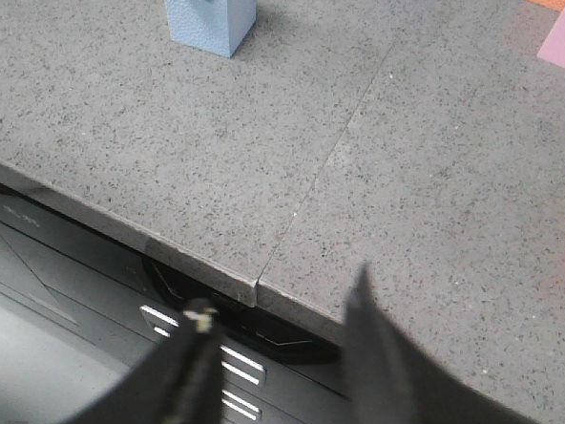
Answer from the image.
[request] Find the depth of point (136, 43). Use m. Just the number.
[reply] 0.418
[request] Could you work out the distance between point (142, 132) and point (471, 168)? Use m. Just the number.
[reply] 0.252
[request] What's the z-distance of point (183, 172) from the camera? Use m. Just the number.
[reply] 0.342
